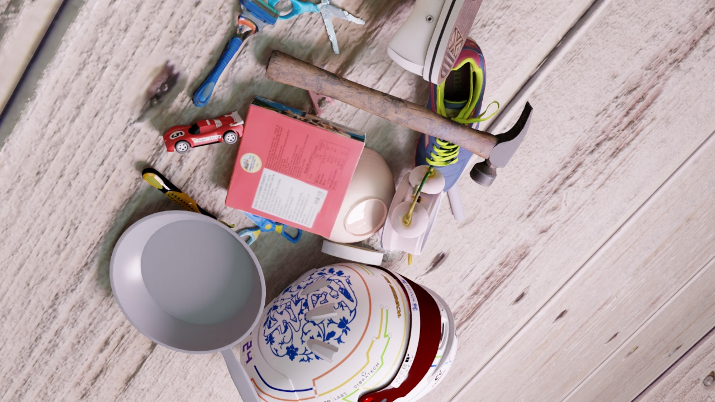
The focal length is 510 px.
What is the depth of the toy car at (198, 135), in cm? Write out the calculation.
Edge pixels: (164, 143), (243, 124)
True size ≈ 9.5 cm
Apparent size = sqrt((243 - 164)^2 + (143 - 124)^2) = 81 px
Distance from the camera = focal length * true size / apparent size = 510 * 9.5 / 81 = 59.8 cm
